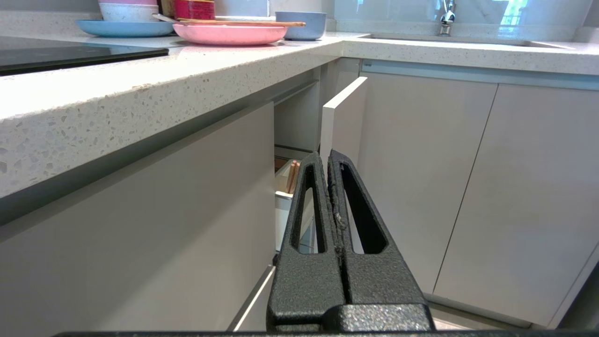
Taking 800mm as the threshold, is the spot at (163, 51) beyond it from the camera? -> No.
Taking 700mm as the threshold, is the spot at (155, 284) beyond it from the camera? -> No.
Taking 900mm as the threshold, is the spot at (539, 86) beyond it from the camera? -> No.
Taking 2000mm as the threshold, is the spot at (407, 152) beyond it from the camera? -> No.
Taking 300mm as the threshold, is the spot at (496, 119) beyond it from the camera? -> Yes.
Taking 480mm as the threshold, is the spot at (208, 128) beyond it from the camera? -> No.
